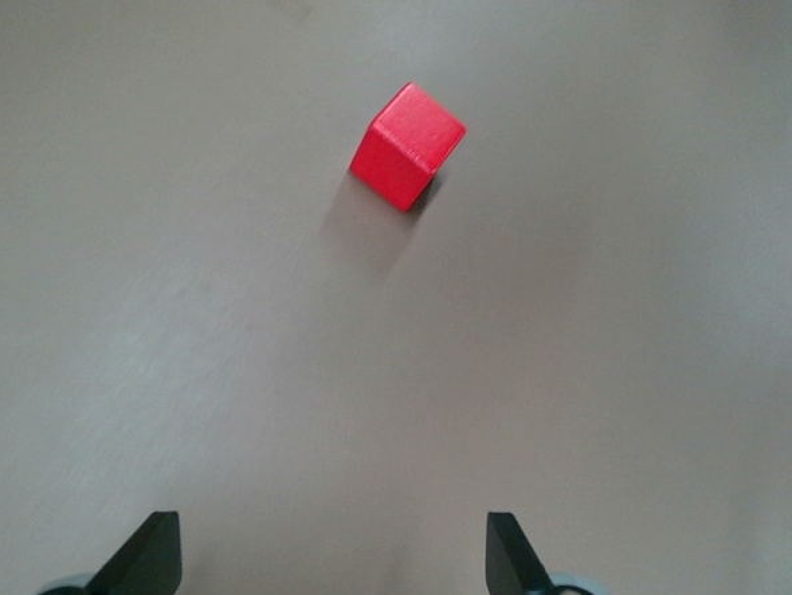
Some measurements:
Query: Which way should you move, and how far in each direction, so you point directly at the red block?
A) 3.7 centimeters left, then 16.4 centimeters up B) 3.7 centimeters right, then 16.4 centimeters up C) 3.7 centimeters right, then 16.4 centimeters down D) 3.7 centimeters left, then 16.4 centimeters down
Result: B
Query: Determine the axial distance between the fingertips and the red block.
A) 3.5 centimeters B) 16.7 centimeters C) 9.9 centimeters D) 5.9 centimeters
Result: B
